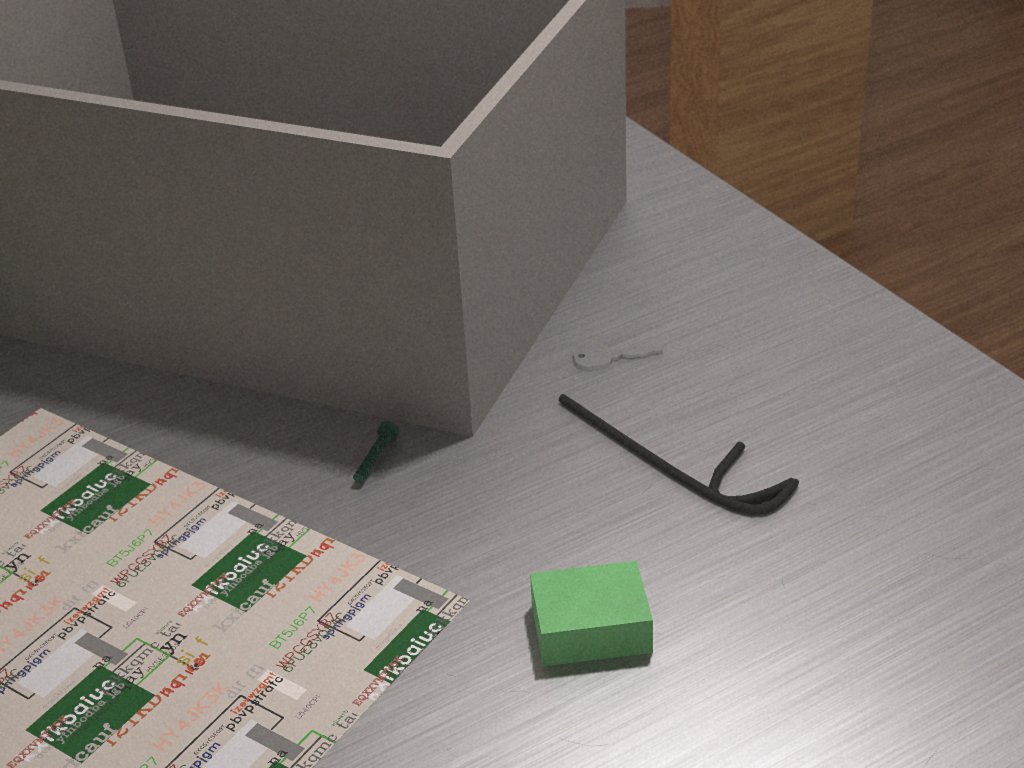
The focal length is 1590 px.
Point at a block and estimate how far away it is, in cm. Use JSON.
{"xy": [591, 613], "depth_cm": 71.7}
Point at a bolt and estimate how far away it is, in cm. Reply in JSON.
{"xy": [384, 437], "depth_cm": 84.8}
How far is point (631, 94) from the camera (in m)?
3.078
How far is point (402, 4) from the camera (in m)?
1.014
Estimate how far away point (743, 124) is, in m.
2.393
